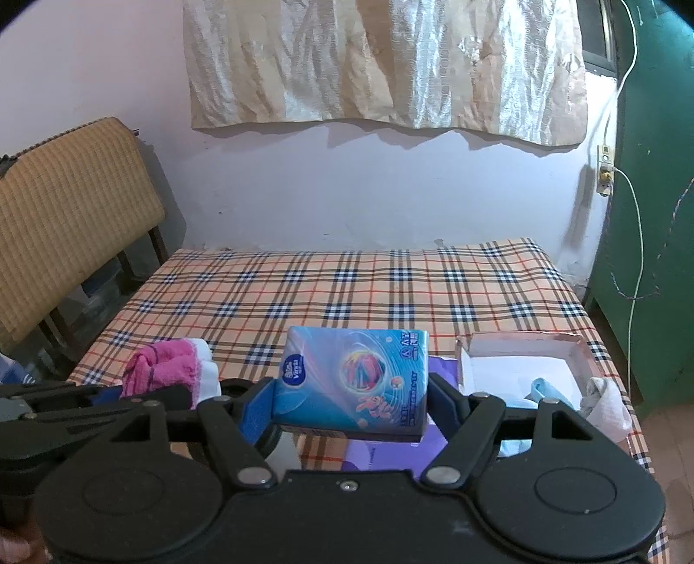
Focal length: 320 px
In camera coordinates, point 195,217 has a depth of 46.0 inches.
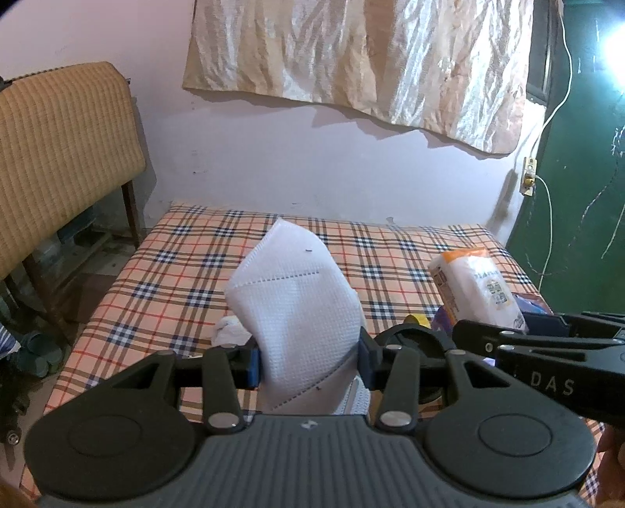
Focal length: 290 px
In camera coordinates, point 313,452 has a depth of 2.0 inches.
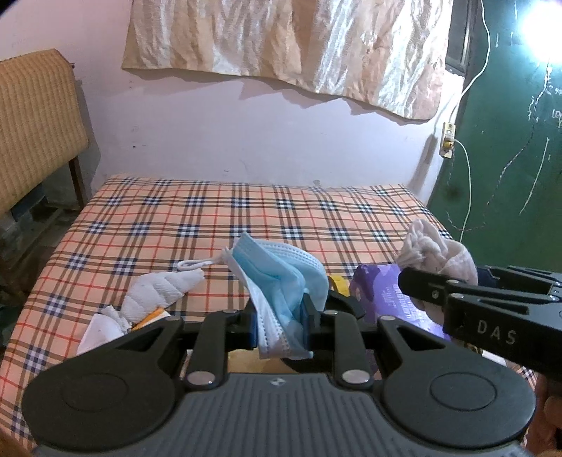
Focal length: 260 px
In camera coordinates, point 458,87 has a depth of 33.6 inches.
